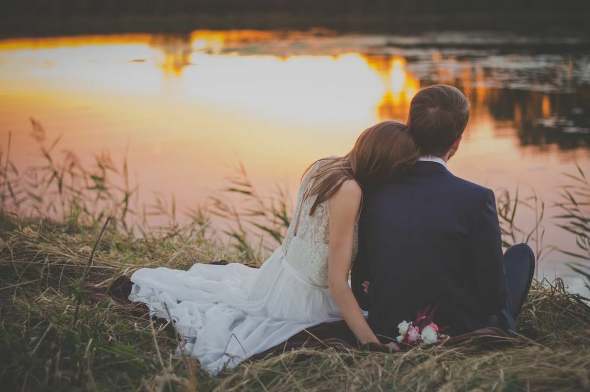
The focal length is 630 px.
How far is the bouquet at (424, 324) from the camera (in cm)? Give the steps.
Endpoints: (397, 341), (437, 325)
Physical span ~ 17.4 cm
Span in pixels = sqrt((437 - 397)**2 + (341 - 325)**2) = 43 px
Distance from the camera = focal length * physical span / span in pixels = 630 * 17.4 / 43 = 254.9 cm
